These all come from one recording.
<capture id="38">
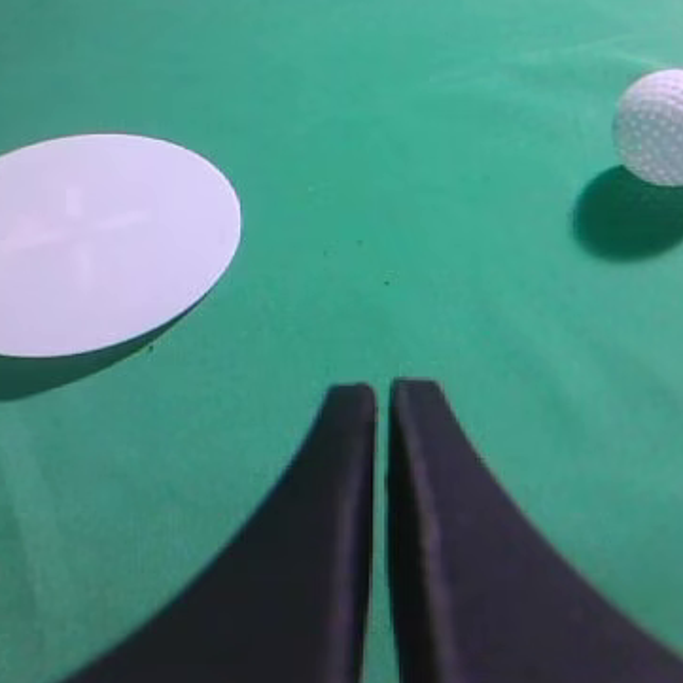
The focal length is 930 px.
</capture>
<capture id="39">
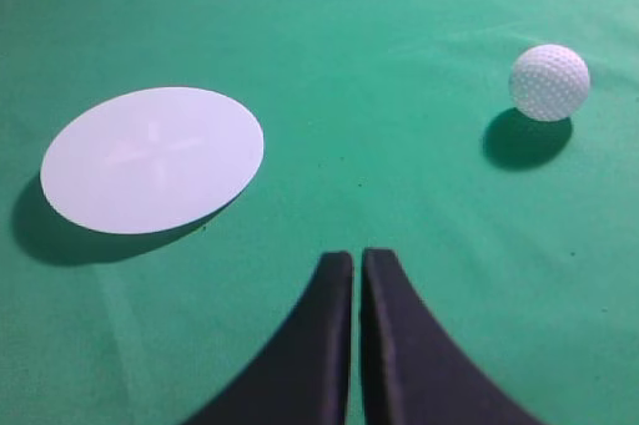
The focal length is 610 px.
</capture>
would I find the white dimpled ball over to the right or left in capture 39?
Right.

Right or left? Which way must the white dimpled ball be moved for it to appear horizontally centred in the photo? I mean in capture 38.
Left.

